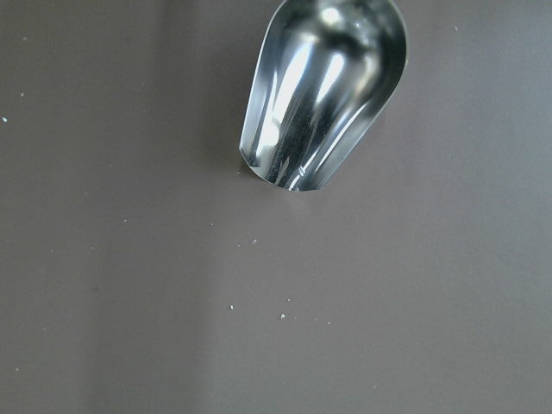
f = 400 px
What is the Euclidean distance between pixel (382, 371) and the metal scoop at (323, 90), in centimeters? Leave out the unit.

22.3

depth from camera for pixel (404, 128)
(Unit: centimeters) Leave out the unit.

31.2

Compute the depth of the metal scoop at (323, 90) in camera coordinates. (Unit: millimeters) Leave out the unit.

287

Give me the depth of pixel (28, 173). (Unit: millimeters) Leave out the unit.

306

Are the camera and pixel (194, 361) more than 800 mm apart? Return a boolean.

False

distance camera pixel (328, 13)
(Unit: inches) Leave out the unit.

10.8

